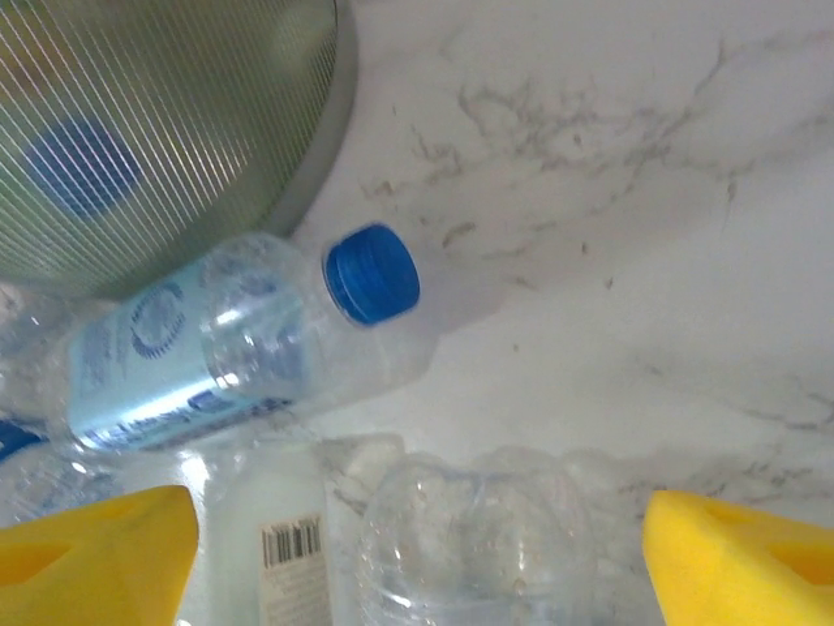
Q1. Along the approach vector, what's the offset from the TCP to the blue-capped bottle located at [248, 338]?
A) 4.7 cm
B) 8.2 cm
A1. B)

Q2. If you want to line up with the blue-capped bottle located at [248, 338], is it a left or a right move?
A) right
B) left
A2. B)

